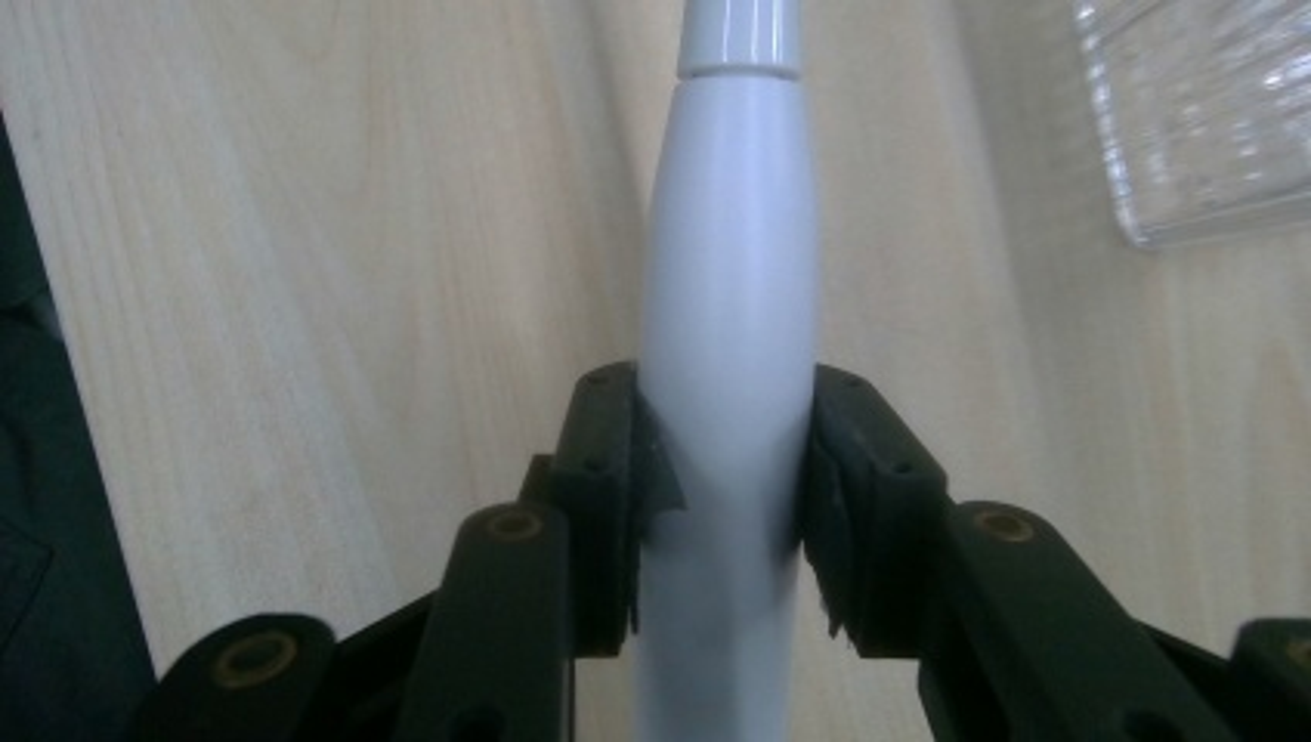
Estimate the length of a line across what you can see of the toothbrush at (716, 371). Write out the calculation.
Real size ≈ 2.2 cm
Endpoints: (638, 371), (811, 371)
Apparent size = 811 - 638 = 173 px
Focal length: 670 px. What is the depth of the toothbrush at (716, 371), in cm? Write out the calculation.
Depth = focal length * real size / apparent size = 670 * 2.2 / 173 = 8.5 cm
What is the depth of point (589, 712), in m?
0.138
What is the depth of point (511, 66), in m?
0.139
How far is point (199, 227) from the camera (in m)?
0.137
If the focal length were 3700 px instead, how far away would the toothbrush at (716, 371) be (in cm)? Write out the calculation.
Depth = focal length * real size / apparent size = 3700 * 2.2 / 173 = 47.1 cm
